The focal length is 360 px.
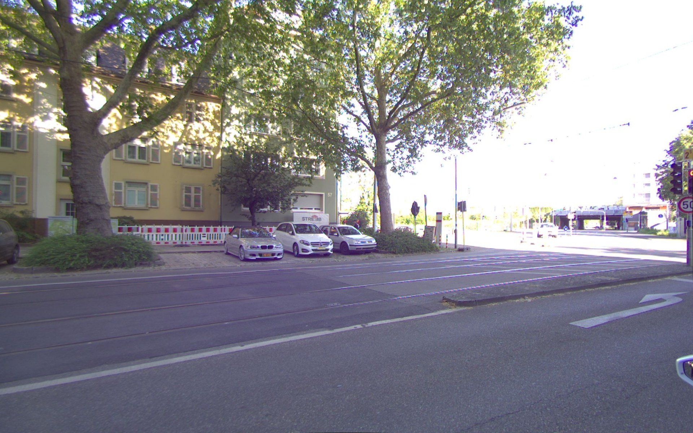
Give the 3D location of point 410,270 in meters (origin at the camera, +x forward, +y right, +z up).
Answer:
(10.37, 1.80, -1.45)

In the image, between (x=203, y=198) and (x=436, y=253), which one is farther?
(x=203, y=198)

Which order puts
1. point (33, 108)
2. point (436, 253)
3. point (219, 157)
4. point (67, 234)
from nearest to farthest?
1. point (67, 234)
2. point (436, 253)
3. point (33, 108)
4. point (219, 157)

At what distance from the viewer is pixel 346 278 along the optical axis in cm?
879

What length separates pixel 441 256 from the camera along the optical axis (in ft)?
49.9

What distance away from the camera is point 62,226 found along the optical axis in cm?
1426

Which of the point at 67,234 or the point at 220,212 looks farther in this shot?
the point at 220,212

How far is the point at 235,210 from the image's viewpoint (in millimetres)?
26784

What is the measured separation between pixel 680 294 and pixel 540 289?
2929 millimetres

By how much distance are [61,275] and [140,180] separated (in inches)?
647

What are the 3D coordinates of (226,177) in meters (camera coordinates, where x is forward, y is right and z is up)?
(22.81, -7.84, 2.56)

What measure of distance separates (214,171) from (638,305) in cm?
2130

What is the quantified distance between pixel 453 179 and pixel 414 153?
9.69 ft

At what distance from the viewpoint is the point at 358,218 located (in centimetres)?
3049

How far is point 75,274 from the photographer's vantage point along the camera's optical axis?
32.4 feet

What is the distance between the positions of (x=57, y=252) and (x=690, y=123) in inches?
2449

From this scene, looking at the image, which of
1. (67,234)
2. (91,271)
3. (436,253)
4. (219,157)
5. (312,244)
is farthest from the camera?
(219,157)

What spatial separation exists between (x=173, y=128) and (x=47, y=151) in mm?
7080

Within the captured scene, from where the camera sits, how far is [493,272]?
1015 cm

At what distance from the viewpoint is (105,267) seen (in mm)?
11394

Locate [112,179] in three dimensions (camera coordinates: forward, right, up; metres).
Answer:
(22.88, -15.21, 2.42)

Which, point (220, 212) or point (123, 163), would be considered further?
point (220, 212)

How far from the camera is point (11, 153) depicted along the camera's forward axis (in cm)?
2025
